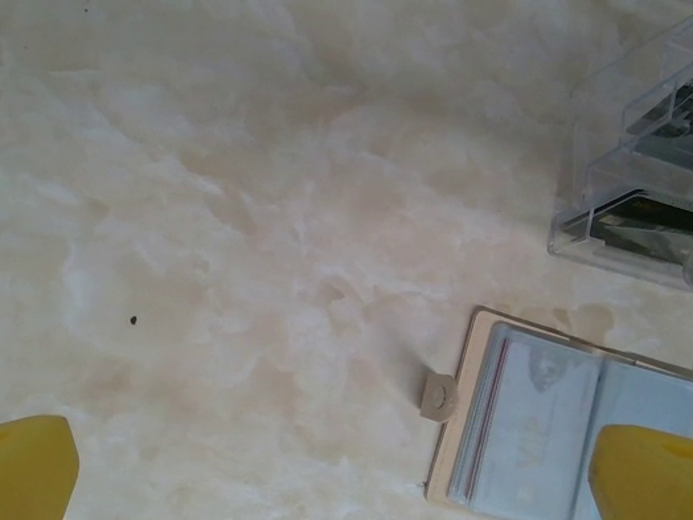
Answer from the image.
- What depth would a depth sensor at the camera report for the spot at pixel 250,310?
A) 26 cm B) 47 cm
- A
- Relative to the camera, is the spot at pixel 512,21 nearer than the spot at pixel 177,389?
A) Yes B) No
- B
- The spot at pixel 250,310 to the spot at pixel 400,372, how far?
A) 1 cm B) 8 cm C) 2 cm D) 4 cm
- B
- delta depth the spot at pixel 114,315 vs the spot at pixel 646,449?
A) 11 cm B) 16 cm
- B
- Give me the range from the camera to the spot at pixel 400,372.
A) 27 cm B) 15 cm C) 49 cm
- A
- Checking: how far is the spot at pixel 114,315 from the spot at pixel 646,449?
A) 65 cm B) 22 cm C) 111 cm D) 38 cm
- B
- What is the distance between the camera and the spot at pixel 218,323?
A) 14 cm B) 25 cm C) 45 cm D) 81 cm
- B
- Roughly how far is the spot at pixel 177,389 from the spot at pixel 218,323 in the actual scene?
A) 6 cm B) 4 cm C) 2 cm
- B
